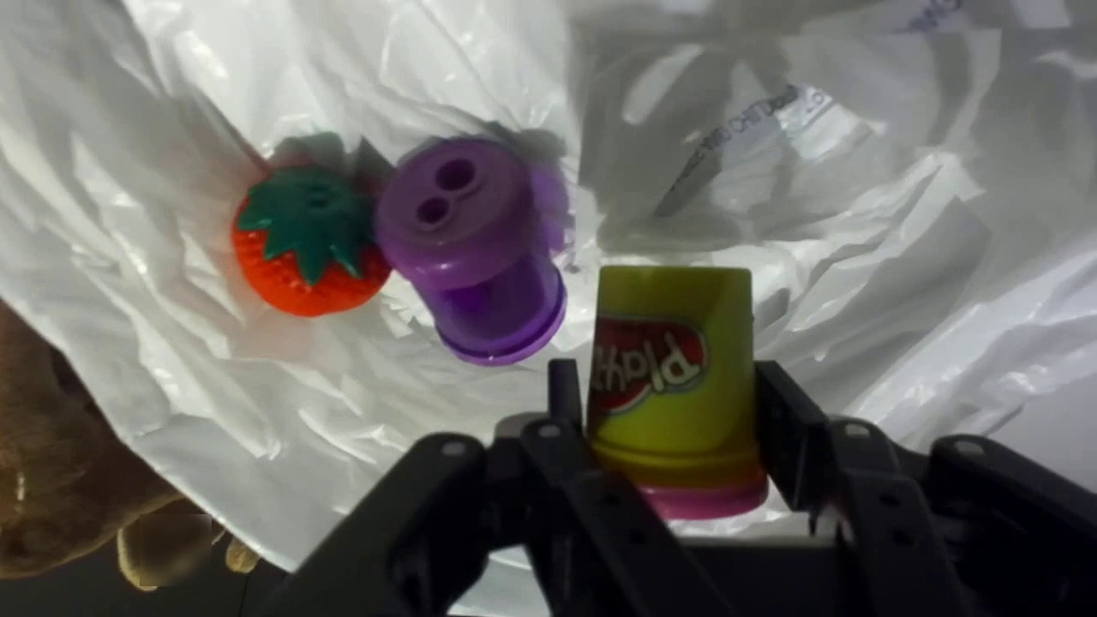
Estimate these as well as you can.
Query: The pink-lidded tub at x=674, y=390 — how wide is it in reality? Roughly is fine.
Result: 4 cm
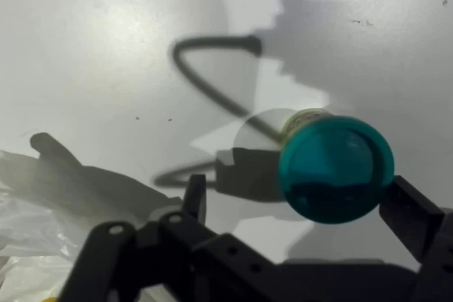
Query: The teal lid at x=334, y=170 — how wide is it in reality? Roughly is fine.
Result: 5 cm
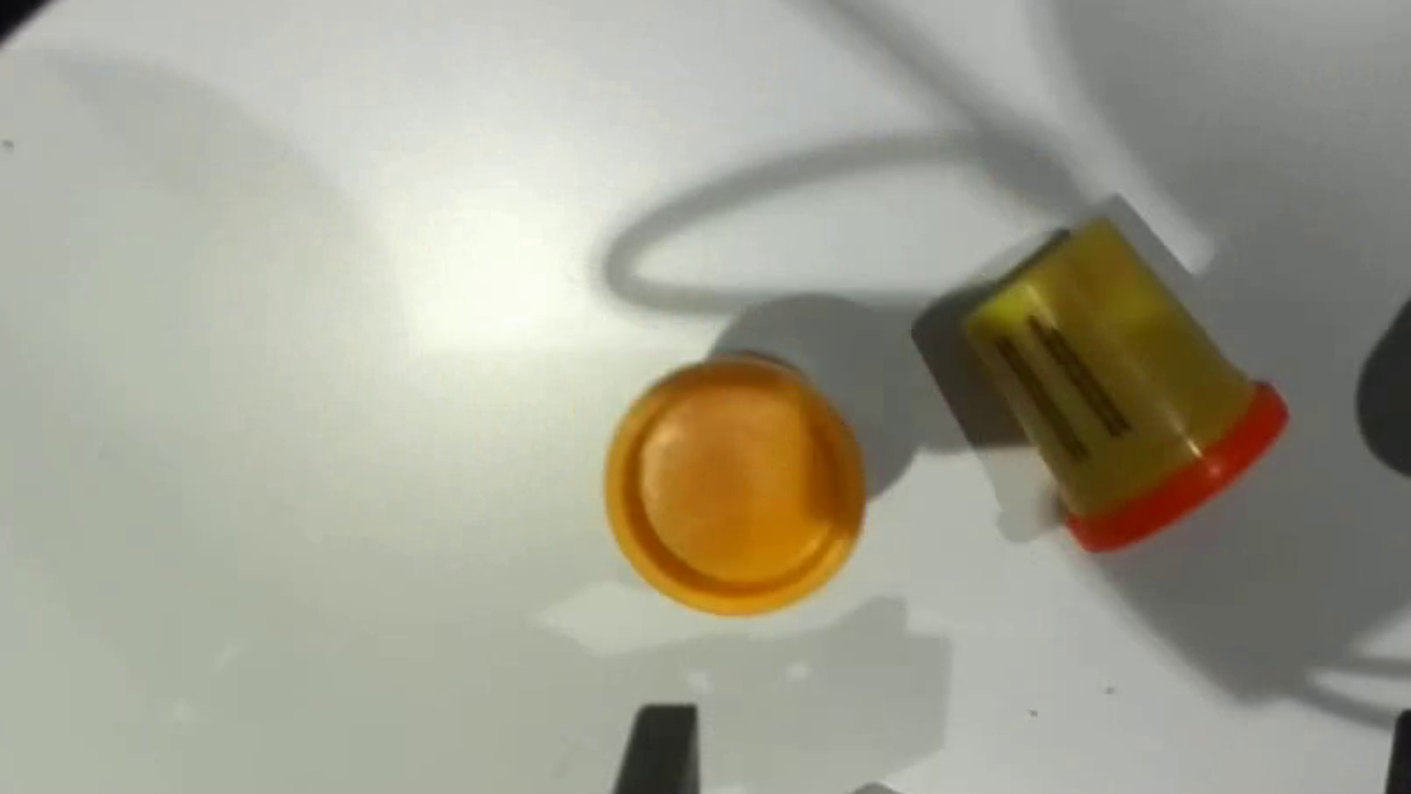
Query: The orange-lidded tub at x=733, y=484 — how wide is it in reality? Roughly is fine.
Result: 5 cm
